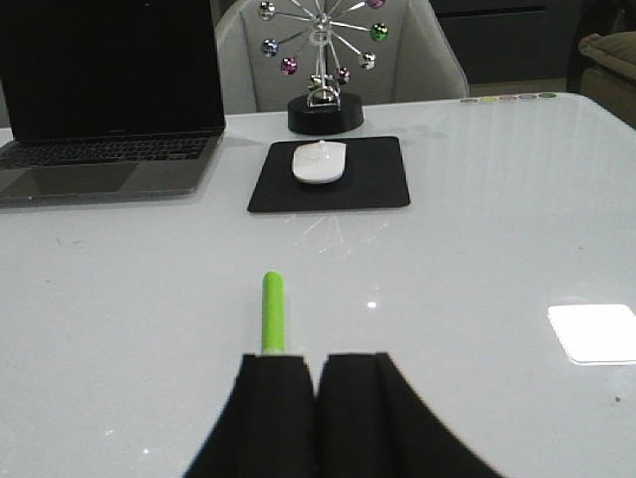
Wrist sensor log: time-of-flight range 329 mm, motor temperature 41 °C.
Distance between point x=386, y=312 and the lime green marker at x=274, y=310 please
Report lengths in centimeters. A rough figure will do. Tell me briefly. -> approx 8 cm
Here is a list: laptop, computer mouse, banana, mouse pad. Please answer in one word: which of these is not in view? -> Banana
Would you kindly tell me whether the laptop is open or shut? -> It is open.
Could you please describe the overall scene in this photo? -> A white tabletop holds a laptop, a white computer mouse on a black pad, a bright green stick-like object and a flat white square. Behind the mouse stands an ornament with shiny coloured balls on thin metal arms. Dark gripper fingers are visible at the bottom edge.
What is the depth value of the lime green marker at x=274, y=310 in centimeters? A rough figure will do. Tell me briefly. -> Around 41 cm.
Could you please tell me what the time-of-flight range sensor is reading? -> The time-of-flight range sensor reads 329 mm.
